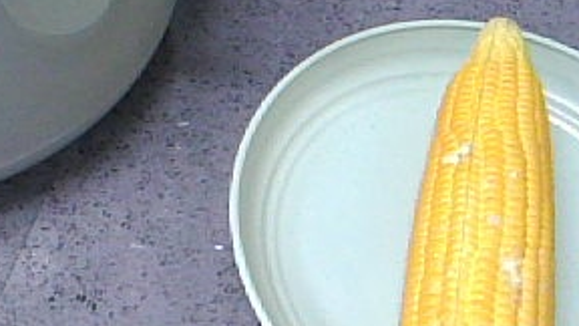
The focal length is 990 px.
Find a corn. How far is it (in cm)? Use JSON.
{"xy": [481, 254], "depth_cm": 34.4}
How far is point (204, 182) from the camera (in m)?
0.412
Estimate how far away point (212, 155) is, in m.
0.419
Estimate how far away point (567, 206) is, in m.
0.408
